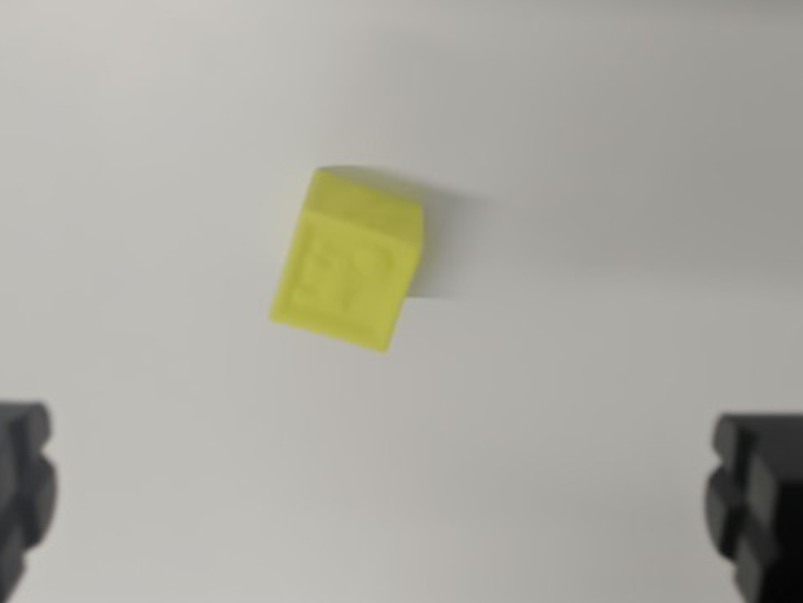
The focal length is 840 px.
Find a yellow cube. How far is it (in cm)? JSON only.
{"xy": [360, 234], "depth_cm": 34.8}
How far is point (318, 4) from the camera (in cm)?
37.1
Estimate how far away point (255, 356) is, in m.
0.429
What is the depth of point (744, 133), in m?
0.384
